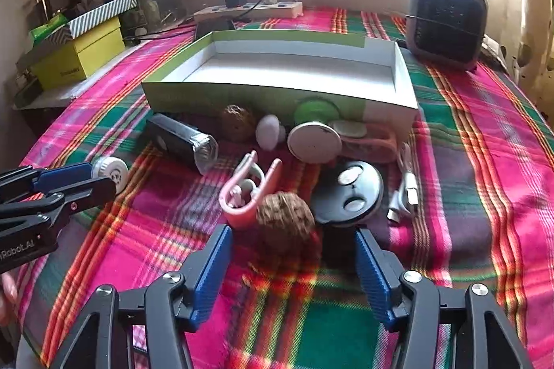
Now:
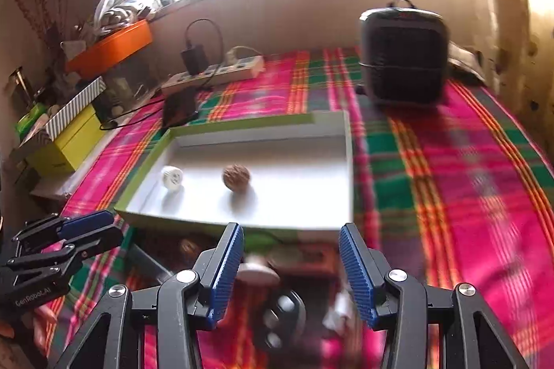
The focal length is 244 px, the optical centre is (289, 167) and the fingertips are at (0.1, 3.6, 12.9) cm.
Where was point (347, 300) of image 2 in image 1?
[414, 181]
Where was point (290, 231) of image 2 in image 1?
[356, 101]
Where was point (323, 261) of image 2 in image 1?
[388, 138]
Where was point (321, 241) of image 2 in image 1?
[383, 122]
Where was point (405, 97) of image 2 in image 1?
[442, 52]
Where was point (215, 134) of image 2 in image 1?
[259, 42]
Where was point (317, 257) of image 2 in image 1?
[380, 133]
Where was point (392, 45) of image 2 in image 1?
[438, 5]
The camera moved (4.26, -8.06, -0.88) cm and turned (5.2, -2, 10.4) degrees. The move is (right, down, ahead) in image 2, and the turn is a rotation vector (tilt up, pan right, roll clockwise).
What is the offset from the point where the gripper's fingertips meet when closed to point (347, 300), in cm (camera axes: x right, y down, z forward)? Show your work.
In image 1: (414, 181)
Lens distortion: too large to triangulate
Depth by eye ≈ 13.6 cm
Right of the camera ≈ 3.7 cm
Down from the camera ≈ 8.5 cm
Offset = (right, down, depth) − fingertips = (3.7, 8.5, 13.6) − (0.1, 3.6, 12.9) = (3.6, 4.9, 0.7) cm
Between the fingers? no
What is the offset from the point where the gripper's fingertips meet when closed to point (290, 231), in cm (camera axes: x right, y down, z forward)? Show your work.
In image 1: (356, 101)
Lens distortion: small
Corrected for the turn = (356, 101) rotated by (-5.2, 2, -10.4) degrees = (353, 112)
Disparity in y = 112 − 231 = -119 px
Pixels from centre = 112 − 167 = -55 px
Depth = (focal length × move down − pixels from centre × move ahead) / disparity = (244 × (-8.06) − (-55) × (-0.88)) / (-119) = (-1966.64 − 48.4) / (-119) = -2015.04 / (-119) = 16.9 cm
Right of the camera = (x − centre x) × depth / focal length = (290 − 289) × 16.9 / 244 = 0.1 cm
Down from the camera = (y − centre y) × depth / focal length = (231 − 167) × 16.9 / 244 = 4.4 cm
Offset = (right, down, depth) − fingertips = (0.1, 4.4, 16.9) − (0.1, 3.6, 12.9) = (0.0, 0.8, 4.0) cm
Between the fingers? no
